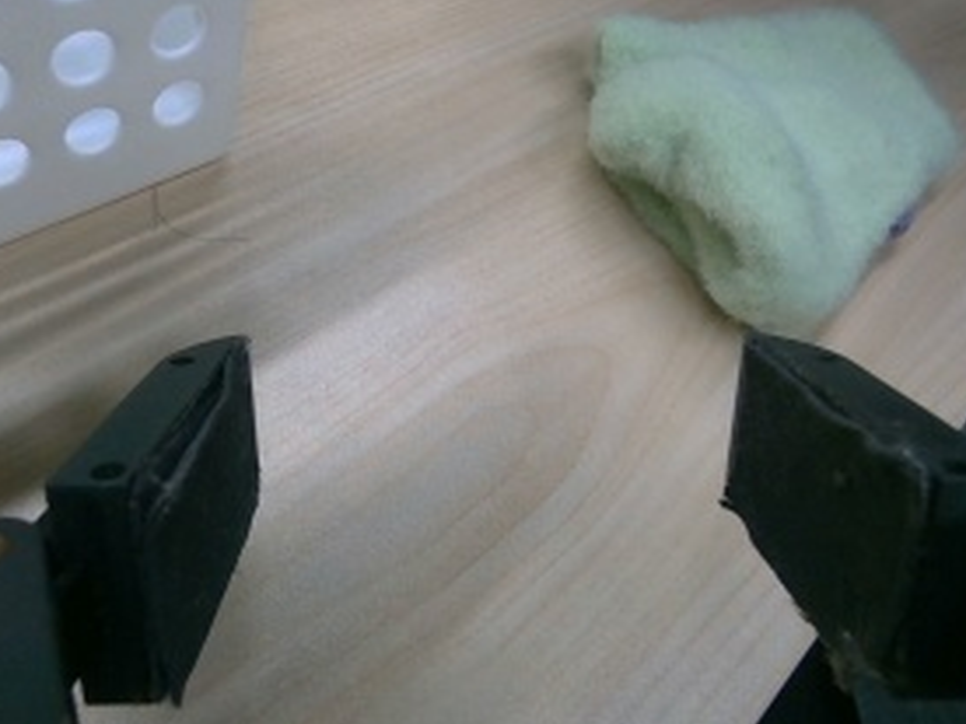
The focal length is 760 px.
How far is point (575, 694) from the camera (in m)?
0.12
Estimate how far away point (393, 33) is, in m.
0.19
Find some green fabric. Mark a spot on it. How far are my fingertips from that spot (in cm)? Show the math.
Where the fingertips would meet: at (502, 379), depth ~ 11.4 cm
Green fabric: at (775, 138), depth ~ 15.6 cm
Forward = object depth - fingertip depth = 15.6 - 11.4 = 4.2 cm
Right of the fingertips ~ 6.0 cm
Down from the fingertips ~ -4.7 cm
Total distance = sqrt(forward**2 + right**2 + down**2) = sqrt(4.2**2 + 6.0**2 + (-4.7)**2) = 8.7 cm
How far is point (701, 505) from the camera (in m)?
0.14
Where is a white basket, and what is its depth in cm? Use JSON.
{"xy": [8, 85], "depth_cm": 10.4}
